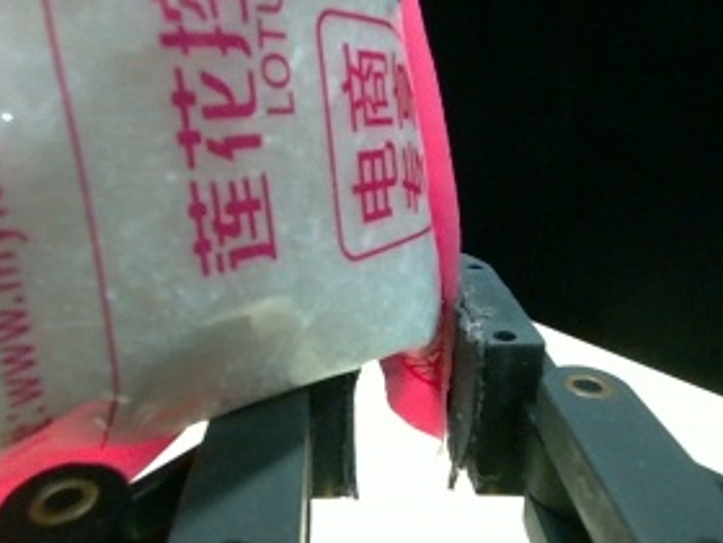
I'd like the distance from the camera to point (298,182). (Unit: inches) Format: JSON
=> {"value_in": 2.4}
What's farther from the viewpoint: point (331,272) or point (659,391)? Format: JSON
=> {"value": "point (659,391)"}
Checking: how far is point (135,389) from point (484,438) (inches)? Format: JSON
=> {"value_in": 1.9}
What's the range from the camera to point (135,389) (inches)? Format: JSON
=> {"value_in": 2.4}
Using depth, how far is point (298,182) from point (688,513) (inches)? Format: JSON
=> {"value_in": 2.0}
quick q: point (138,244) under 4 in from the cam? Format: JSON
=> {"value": true}
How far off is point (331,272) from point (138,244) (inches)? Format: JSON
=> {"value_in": 0.9}
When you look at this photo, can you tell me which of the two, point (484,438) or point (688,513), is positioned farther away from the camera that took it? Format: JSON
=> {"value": "point (484,438)"}
